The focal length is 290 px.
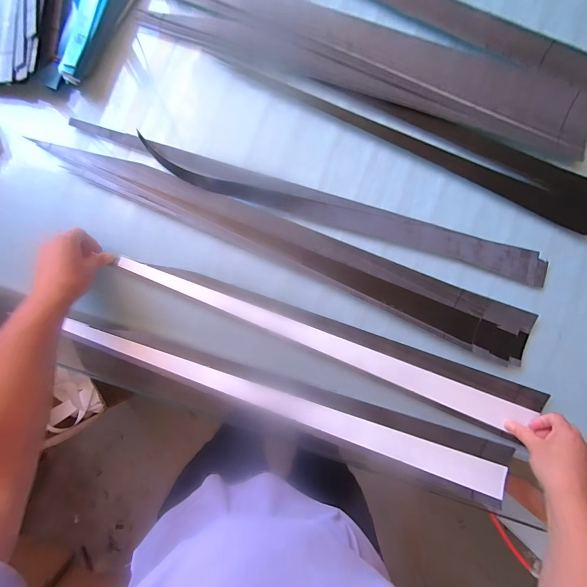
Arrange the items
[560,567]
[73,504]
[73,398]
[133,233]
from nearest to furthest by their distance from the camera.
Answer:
[560,567] → [133,233] → [73,398] → [73,504]

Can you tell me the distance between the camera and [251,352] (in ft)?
1.601

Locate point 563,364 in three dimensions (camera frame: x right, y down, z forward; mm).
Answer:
(475, 125, 514)

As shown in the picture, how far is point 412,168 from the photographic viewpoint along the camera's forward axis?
0.524m

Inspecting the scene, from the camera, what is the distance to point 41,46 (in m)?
0.490

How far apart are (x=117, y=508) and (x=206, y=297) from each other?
4.361 ft

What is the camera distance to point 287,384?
1.671 ft

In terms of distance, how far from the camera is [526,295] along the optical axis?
1.698 feet

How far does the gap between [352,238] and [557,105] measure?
444 mm

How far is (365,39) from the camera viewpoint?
1.685 feet

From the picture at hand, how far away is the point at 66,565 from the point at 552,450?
5.639 feet

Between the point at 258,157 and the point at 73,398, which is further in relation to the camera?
the point at 73,398

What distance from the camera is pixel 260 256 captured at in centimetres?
50.0

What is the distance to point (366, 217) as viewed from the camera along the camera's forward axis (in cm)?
50.6

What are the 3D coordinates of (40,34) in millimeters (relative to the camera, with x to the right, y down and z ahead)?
(-424, -434, 489)

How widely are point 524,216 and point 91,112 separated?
0.803 m

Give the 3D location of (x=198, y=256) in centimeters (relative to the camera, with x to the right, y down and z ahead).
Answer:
(-16.3, -6.3, 50.0)

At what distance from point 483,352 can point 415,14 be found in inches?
24.95

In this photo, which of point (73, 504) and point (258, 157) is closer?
point (258, 157)

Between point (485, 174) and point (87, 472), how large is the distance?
1666 mm

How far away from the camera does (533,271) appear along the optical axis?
51.3 centimetres

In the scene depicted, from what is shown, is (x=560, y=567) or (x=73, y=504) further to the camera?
(x=73, y=504)

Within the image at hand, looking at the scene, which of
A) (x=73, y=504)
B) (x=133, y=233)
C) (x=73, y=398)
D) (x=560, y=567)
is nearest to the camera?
(x=560, y=567)
